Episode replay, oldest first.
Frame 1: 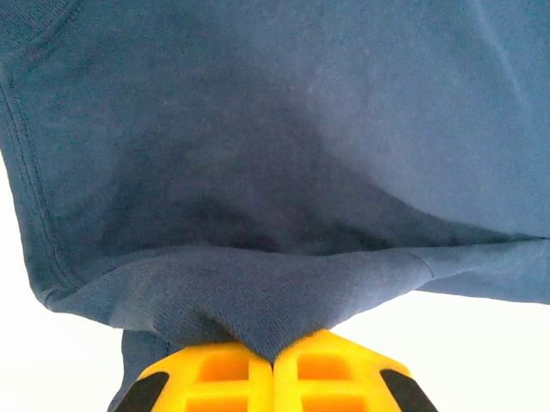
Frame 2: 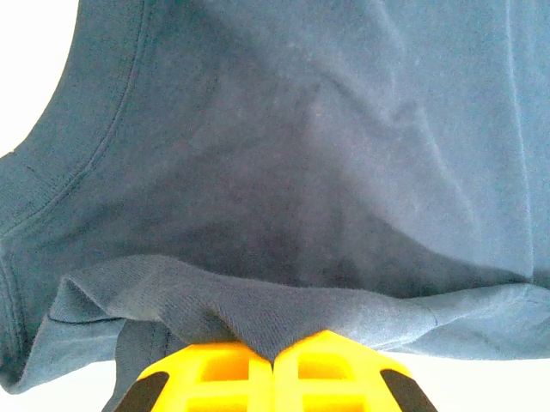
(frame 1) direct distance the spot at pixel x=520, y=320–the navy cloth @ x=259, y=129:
37.1cm
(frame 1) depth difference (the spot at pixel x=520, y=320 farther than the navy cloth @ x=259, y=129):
18.1cm
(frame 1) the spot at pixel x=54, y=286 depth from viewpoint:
15.8cm
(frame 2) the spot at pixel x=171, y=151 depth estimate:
15.8cm
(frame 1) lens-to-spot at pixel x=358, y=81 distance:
19.3cm
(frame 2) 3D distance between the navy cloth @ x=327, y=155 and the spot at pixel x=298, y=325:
13.2cm
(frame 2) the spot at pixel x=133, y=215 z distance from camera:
15.8cm
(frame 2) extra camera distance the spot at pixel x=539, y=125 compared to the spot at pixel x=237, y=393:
22.5cm
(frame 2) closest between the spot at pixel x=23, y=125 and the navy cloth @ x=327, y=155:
the spot at pixel x=23, y=125
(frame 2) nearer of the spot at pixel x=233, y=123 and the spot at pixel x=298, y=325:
the spot at pixel x=298, y=325
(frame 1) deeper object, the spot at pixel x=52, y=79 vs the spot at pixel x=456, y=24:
the spot at pixel x=456, y=24
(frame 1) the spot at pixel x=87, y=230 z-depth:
16.6cm
